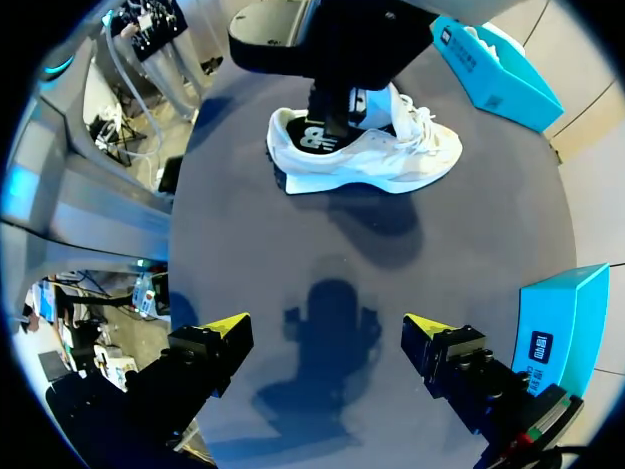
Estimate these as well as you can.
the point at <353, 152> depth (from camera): 22 centimeters
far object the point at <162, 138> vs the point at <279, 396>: the point at <162, 138>
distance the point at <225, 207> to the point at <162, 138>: 185 centimeters
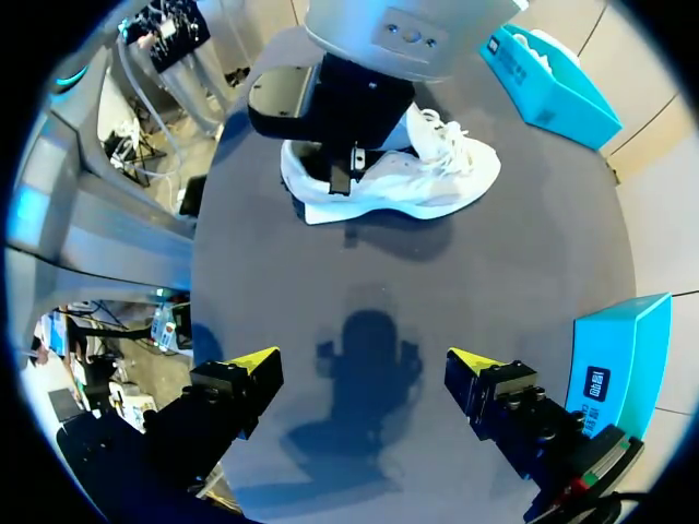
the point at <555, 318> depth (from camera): 27 centimeters
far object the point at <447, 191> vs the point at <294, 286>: the point at <294, 286>
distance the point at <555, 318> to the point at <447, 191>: 27 centimeters
